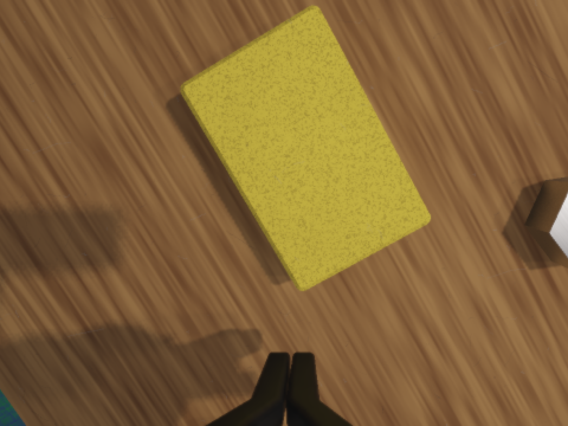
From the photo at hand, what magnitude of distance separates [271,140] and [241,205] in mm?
41

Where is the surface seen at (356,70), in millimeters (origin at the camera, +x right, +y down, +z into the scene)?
(32, -63, 168)

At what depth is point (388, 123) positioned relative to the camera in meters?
0.169

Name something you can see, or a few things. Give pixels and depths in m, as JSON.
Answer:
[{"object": "sponge", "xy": [305, 149], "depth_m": 0.150}]

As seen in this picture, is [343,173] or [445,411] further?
[445,411]

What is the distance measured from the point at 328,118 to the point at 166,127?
0.077 metres

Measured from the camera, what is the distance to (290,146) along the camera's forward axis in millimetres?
151

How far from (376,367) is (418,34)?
15.6 centimetres

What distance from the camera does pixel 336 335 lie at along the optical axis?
7.27 inches

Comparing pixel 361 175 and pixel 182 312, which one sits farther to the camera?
pixel 182 312

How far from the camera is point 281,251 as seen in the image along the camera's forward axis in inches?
6.16

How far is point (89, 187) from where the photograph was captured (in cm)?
18.7

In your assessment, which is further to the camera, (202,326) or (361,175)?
(202,326)

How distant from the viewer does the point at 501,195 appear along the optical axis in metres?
0.168

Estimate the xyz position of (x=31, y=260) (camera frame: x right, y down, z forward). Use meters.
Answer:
(-0.120, 0.023, 0.194)

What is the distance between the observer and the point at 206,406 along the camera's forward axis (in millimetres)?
196

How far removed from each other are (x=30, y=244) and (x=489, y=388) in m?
0.232

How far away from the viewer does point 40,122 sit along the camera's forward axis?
0.185 meters
